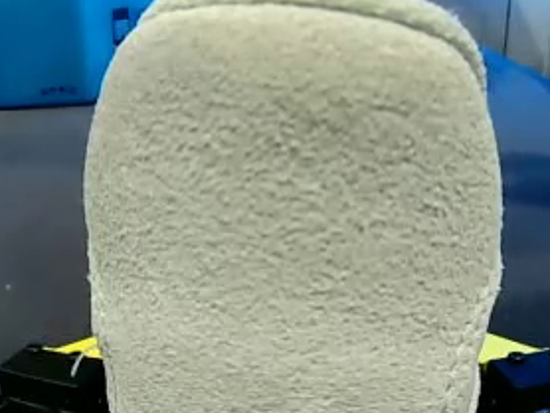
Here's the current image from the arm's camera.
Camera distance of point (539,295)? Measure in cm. 16.3cm
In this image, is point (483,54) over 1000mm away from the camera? no
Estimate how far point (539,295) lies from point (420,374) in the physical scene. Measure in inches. 6.1in
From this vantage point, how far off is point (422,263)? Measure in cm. 4.9cm
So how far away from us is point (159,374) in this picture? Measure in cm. 5.3cm
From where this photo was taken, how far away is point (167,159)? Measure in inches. 1.9in
